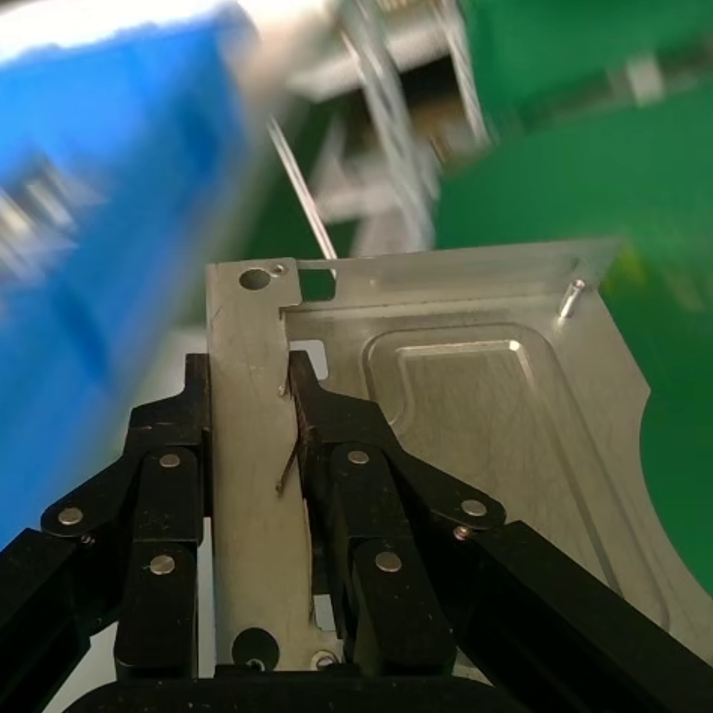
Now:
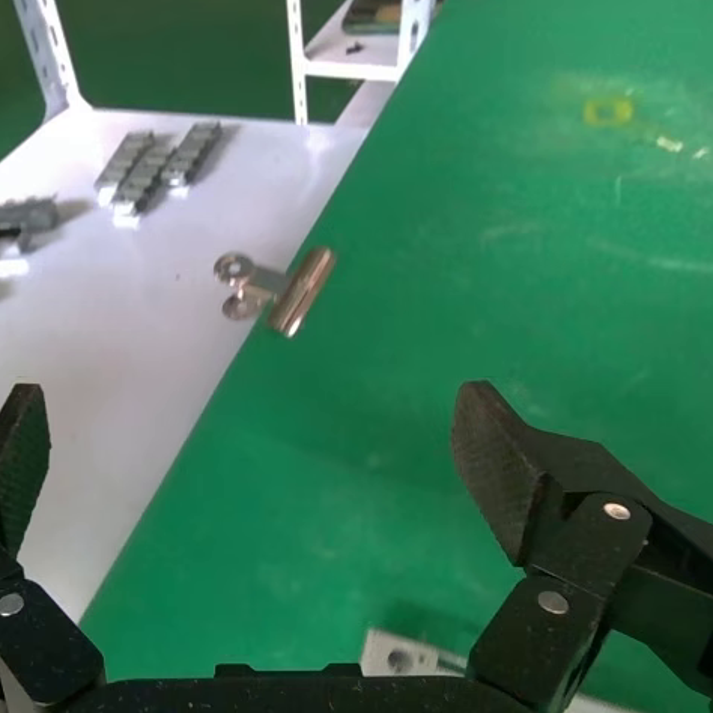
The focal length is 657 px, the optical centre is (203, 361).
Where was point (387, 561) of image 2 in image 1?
out of view
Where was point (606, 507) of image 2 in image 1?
on the gripper
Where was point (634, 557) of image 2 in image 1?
on the gripper
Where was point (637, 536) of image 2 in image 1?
on the gripper
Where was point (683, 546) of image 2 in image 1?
on the gripper
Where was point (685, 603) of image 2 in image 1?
on the gripper
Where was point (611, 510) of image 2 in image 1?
on the gripper
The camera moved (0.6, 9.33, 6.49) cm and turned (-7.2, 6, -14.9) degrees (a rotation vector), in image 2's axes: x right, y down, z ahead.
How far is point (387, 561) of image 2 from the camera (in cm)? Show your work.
In image 1: out of view, so can't triangulate
Estimated depth: about 26.1 cm
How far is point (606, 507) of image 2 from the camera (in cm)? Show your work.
In image 1: it moves with the camera, so can't triangulate
Estimated depth: about 10.6 cm
